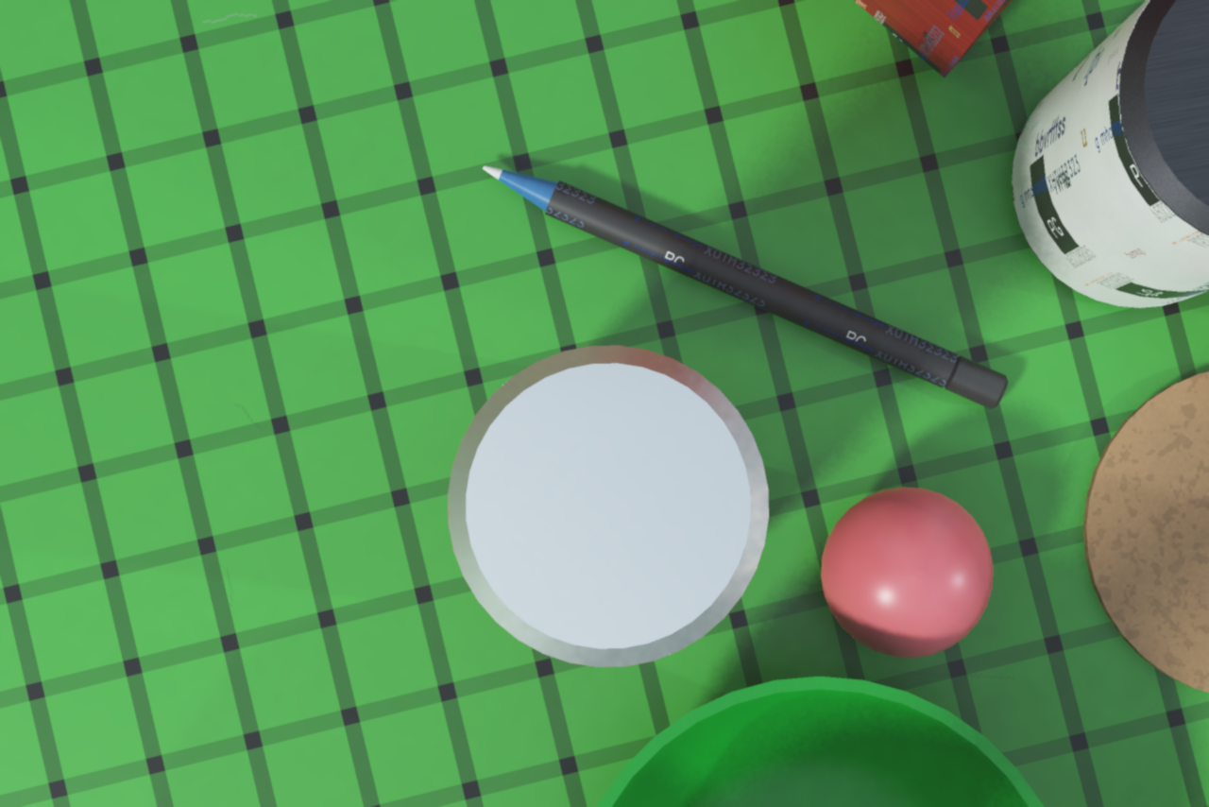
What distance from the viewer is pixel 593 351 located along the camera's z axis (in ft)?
1.381

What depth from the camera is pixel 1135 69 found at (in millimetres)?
423

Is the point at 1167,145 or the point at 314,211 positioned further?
the point at 314,211

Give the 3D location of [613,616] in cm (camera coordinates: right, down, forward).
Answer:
(0.2, 4.3, 41.5)

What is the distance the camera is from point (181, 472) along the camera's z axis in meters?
0.539

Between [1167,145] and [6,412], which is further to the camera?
[6,412]

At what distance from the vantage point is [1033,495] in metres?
0.538

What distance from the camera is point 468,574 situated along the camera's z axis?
41.8 centimetres

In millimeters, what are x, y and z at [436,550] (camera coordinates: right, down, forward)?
(-44, 39, 538)

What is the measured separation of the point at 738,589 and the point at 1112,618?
0.512 ft

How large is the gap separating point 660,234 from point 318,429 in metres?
0.103

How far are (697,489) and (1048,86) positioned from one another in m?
0.191

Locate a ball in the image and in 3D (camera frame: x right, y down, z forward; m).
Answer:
[907,572], at (0.073, 0.041, 0.495)

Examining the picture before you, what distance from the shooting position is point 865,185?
543 millimetres

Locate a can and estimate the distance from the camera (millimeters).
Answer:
(607, 506), 416 millimeters

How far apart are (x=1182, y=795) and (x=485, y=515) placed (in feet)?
0.738

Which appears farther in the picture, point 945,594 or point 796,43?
point 796,43

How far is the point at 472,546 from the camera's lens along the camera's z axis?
0.416 m

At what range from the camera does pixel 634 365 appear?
1.371ft
